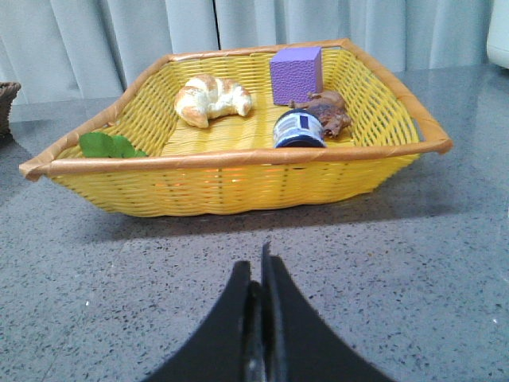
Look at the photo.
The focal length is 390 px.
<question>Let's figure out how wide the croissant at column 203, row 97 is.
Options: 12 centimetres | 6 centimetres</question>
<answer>6 centimetres</answer>
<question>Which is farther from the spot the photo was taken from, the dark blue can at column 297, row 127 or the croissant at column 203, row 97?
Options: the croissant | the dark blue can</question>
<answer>the croissant</answer>
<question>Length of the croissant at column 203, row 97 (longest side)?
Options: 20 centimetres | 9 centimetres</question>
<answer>9 centimetres</answer>
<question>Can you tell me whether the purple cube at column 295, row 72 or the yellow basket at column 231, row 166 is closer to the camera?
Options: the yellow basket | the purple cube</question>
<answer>the yellow basket</answer>
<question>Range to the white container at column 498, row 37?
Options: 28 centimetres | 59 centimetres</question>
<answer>59 centimetres</answer>
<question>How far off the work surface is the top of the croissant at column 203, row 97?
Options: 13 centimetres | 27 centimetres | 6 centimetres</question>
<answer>6 centimetres</answer>
